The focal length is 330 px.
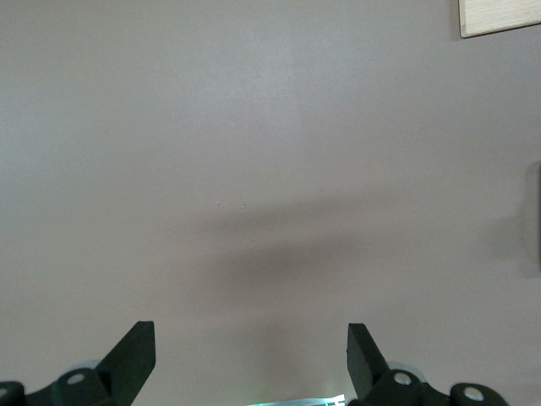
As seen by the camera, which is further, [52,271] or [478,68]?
[52,271]

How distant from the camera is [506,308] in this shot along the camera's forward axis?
1.907ft

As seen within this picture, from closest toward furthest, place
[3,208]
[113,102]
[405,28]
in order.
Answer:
[405,28] < [113,102] < [3,208]

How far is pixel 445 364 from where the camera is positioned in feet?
1.999

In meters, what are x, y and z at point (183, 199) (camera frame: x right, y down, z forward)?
(-0.151, -0.013, 0.553)

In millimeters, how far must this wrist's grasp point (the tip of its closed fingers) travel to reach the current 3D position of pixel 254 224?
397

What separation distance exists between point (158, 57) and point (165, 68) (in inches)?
0.77

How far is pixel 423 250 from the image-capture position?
0.562 meters

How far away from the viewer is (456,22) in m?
0.481

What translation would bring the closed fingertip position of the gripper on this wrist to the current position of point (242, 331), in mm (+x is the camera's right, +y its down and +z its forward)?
(-47, 168, 442)

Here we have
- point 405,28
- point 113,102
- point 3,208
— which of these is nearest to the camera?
point 405,28

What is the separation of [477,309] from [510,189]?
0.220 m

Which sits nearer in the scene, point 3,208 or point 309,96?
point 309,96

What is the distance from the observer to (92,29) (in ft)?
1.626

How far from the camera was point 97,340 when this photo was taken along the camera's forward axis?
61.9cm

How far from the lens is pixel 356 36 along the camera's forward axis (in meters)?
0.489

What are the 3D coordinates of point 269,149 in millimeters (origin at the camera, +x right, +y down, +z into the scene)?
(-6, -93, 530)

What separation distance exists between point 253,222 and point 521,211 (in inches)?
17.69

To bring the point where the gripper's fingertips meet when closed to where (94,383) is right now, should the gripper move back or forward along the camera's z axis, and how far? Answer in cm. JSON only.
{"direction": "back", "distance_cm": 6.2}

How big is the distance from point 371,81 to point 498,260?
14.87 inches

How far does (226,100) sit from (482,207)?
1.498 ft

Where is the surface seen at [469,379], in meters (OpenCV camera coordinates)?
(0.372, 0.327, 0.615)

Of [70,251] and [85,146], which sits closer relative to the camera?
[85,146]

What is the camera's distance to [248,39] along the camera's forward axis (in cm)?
49.4

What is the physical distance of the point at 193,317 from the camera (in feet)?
1.977

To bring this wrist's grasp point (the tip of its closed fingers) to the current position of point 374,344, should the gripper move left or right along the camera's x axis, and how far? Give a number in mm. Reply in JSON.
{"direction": "right", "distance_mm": 49}

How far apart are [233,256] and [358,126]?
30.2 centimetres
